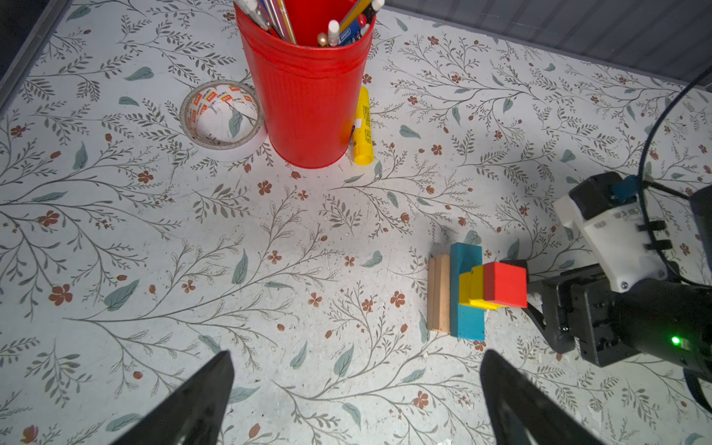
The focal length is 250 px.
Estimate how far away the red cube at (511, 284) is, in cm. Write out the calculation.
True size ~ 3.3 cm
Edge pixels: (484, 284), (526, 284)
Apparent size = 526 - 484 = 42 px
Distance = focal length * true size / apparent size = 250 * 3.3 / 42 = 19.6 cm
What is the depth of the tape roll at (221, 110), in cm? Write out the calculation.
True size ~ 9.6 cm
Edge pixels: (208, 81), (236, 160)
Apparent size = sqrt((236 - 208)**2 + (160 - 81)**2) = 84 px
Distance = focal length * true size / apparent size = 250 * 9.6 / 84 = 28.6 cm
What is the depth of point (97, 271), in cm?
24.7
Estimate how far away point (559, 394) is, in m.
0.28
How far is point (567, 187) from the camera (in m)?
0.37
